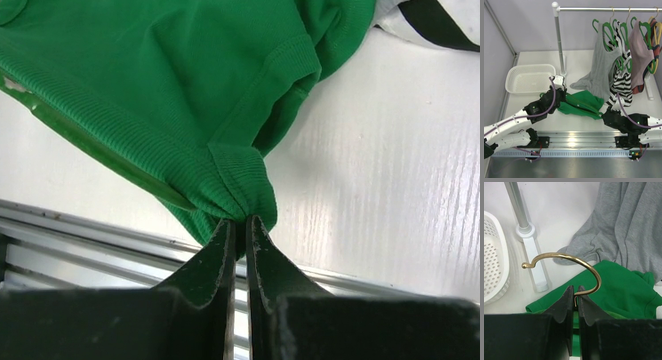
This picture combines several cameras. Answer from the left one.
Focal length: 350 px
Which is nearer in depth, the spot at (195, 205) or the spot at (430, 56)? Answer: The spot at (195, 205)
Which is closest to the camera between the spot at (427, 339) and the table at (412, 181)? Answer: The spot at (427, 339)
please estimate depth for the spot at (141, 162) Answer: 15.5 cm
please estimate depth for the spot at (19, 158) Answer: 38.6 cm
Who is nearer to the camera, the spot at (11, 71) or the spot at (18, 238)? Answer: The spot at (11, 71)
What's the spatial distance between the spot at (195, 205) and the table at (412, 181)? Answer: 16.4 cm
